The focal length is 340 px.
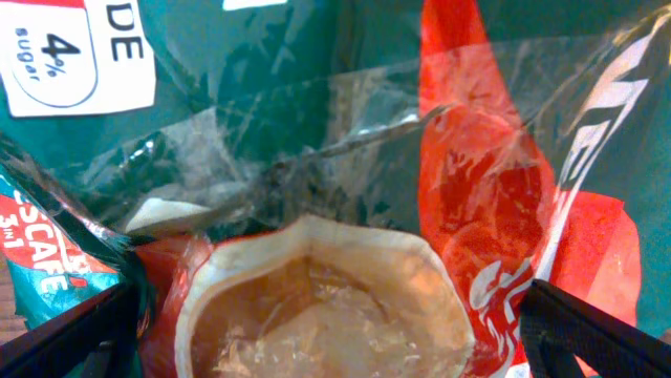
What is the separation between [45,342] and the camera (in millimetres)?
63

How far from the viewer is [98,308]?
0.251ft

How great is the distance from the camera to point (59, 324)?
6.8cm

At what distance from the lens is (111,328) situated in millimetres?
81

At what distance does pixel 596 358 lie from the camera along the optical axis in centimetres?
6.8

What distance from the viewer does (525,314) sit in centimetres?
9.1

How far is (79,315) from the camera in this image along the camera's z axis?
0.072 m

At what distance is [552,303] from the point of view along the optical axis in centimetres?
8.0

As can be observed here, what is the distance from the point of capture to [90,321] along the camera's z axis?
7.4 cm
